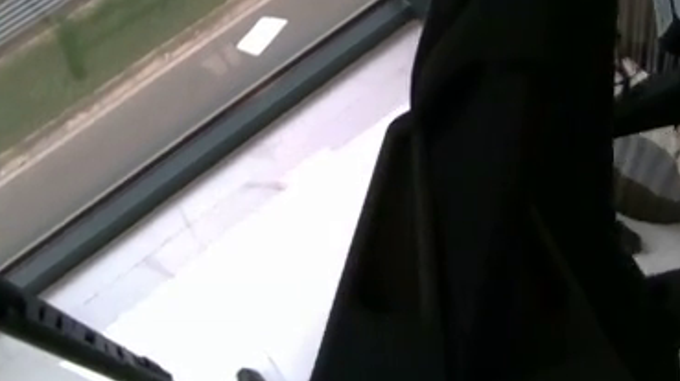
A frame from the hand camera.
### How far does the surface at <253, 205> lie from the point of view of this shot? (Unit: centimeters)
144.8 cm

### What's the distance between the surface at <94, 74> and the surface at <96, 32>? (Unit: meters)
0.099 m

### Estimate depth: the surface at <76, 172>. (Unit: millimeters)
1433 mm

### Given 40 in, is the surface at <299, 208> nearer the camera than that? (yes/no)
no

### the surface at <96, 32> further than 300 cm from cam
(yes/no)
no

